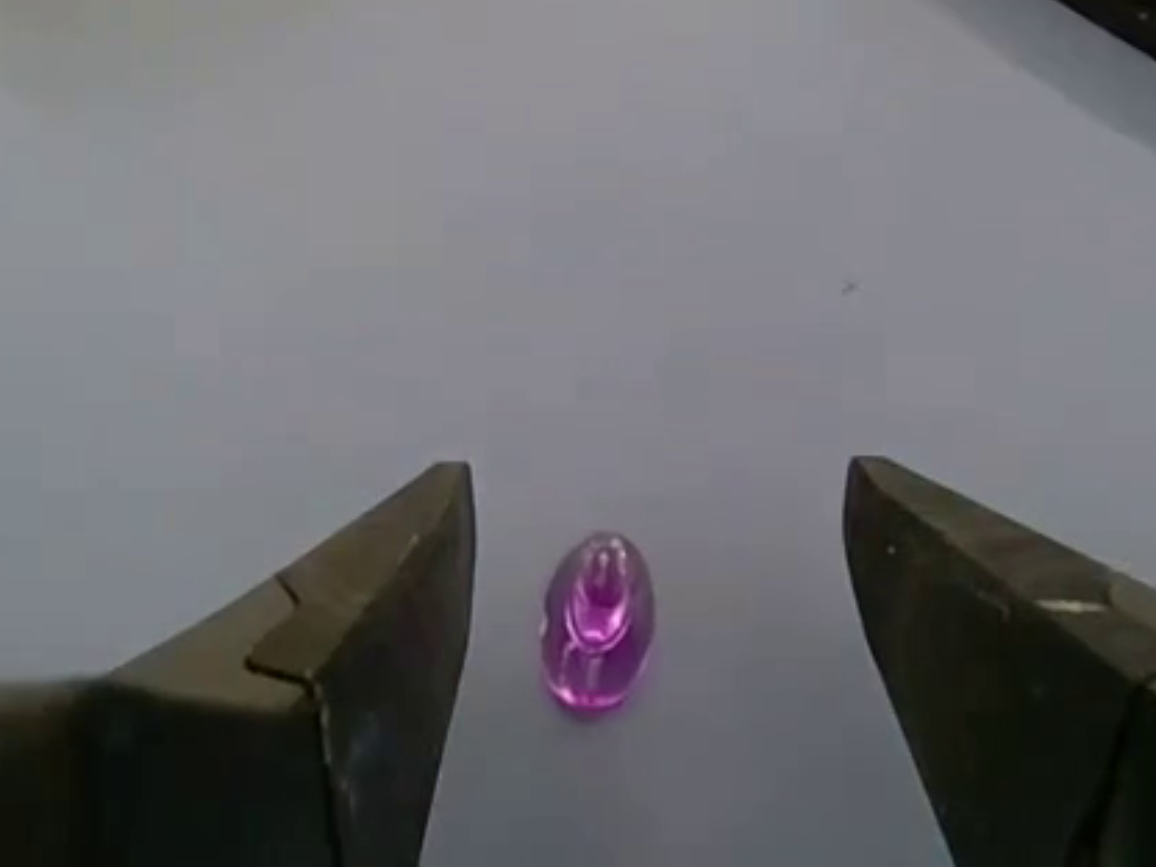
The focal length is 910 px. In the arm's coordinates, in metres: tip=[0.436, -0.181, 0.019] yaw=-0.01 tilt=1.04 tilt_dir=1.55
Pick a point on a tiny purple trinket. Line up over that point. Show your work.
Tiny purple trinket: pixel (596, 618)
Going straight down, the gripper lands at: (641, 592)
Error right in the image ≈ -0.006 m
Error up in the image ≈ -0.004 m
Image right, in the arm's axes = (cos(yaw), sin(yaw)) = (cos(-0.01), sin(-0.01)) = (1.000, -0.010)
Image up, in the arm's axes = (-sin(yaw), cos(yaw)) = (0.010, 1.000)
Move = error right * image right + error up * image up = -0.006 * (1.000, -0.010) + (-0.004) * (0.010, 1.000) = (-0.006, -0.004) m
Target = tip + move = (0.436, -0.181) + (-0.006, -0.004) = (0.430, -0.185) m
Length of the move = sqrt((-0.006)^2 + (-0.004)^2) = 0.007 m
Lined up before the move (within 0.02 m)? 0.007 < 0.02, so yes
